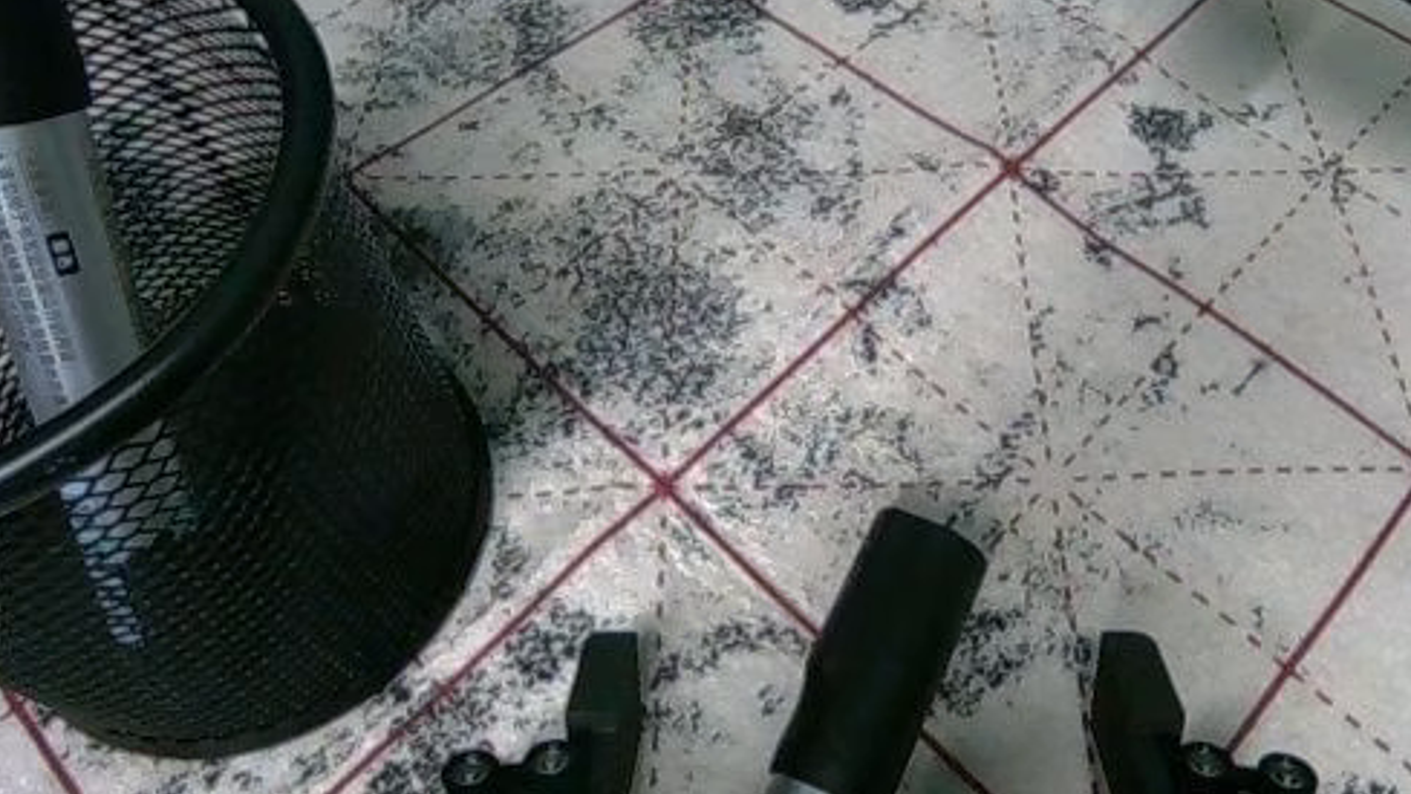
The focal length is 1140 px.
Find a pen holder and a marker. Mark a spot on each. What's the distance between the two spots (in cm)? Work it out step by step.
Pen holder: pixel (177, 480), depth ~ 12.2 cm
Marker: pixel (864, 717), depth ~ 16.7 cm
Offset across the image ~ 8.7 cm
Depth offset = 16.7 - 12.2 = 4.5 cm
Total distance = sqrt(offset across the image**2 + depth offset**2) = sqrt(8.7**2 + 4.5**2) = 9.8 cm
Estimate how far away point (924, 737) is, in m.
0.182
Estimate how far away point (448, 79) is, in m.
0.256
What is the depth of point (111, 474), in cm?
11.5
